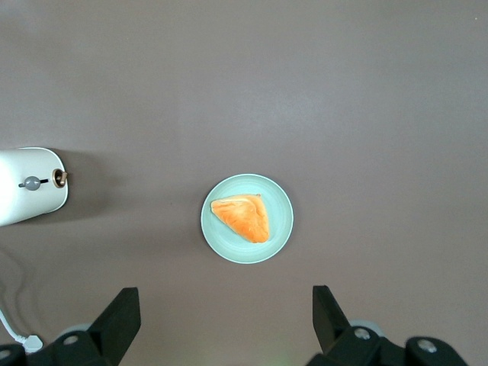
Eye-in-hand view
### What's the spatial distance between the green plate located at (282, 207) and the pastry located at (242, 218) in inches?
3.8 inches.

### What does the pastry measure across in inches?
3.6 inches.

